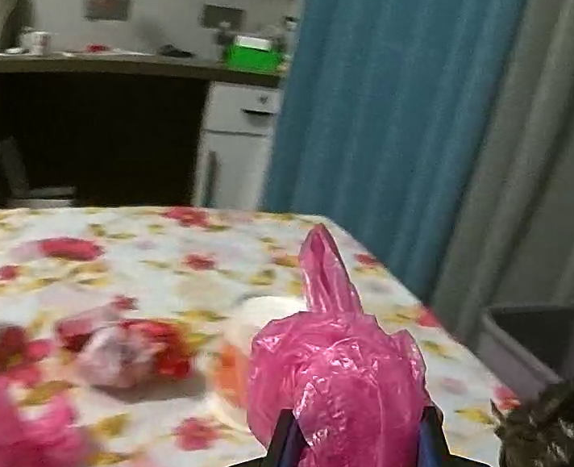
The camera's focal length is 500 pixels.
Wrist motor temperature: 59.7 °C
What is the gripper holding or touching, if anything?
A crumpled pink plastic bag
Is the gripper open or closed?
Partly open, around an object
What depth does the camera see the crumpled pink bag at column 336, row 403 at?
102 millimetres
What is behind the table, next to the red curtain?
The curtain is blue, not red; a white cabinet is beside it
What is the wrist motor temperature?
59.7 °C
